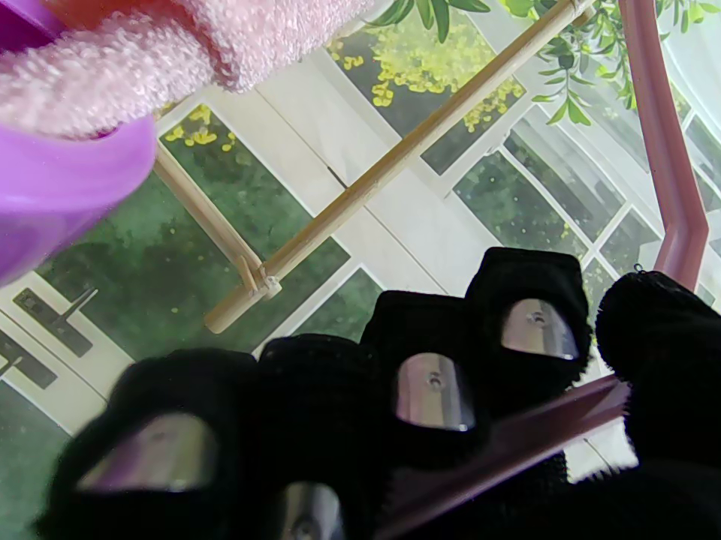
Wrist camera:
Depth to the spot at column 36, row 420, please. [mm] Roughly 387 mm
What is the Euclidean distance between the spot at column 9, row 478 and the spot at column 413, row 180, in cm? Roughly 48.2 cm
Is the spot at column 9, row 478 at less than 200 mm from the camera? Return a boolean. False
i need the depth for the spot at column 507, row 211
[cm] Roughly 48.4 cm
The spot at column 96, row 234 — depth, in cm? Roughly 39.2 cm
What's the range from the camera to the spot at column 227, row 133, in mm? Roughly 431 mm
